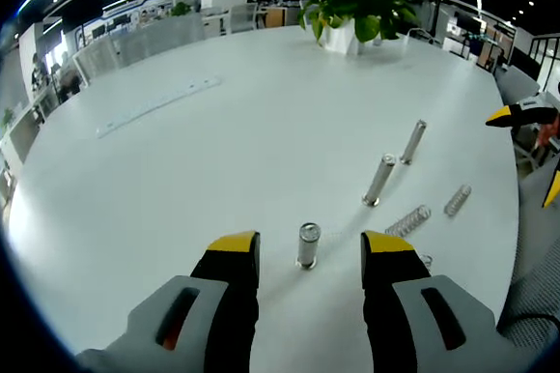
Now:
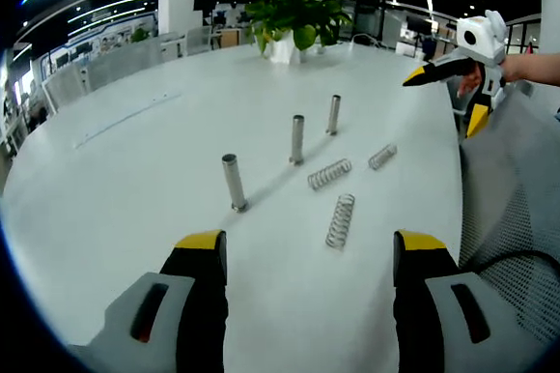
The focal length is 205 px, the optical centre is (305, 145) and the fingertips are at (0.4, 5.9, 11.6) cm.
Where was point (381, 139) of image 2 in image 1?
[454, 177]
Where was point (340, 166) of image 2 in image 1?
[418, 213]
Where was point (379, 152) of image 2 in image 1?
[456, 196]
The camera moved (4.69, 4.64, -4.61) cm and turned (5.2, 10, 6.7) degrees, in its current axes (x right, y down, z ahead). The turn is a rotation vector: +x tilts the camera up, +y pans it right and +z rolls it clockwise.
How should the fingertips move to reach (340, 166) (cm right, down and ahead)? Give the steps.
Match in image 1: (418, 213)
Lens distortion: too large to triangulate
Depth ≈ 22.5 cm
Right of the camera = (x - centre x) * depth / focal length = (340 - 305) * 22.5 / 205 = 3.8 cm
Down from the camera = (y - centre y) * depth / focal length = (166 - 145) * 22.5 / 205 = 2.3 cm
From the fingertips = (right, down, depth) - fingertips = (3.8, 2.3, 22.5) - (0.4, 5.9, 11.6) = (3.4, -3.6, 10.9) cm
Is that point where the fingertips would close? no
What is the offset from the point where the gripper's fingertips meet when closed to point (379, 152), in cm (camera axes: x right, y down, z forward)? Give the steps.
Match in image 1: (456, 196)
Lens distortion: too large to triangulate
Depth ≈ 24.5 cm
Right of the camera ≈ 9.3 cm
Down from the camera ≈ 0.8 cm
From the fingertips = (right, down, depth) - fingertips = (9.3, 0.8, 24.5) - (0.4, 5.9, 11.6) = (8.9, -5.1, 12.9) cm
Is that point where the fingertips would close? no
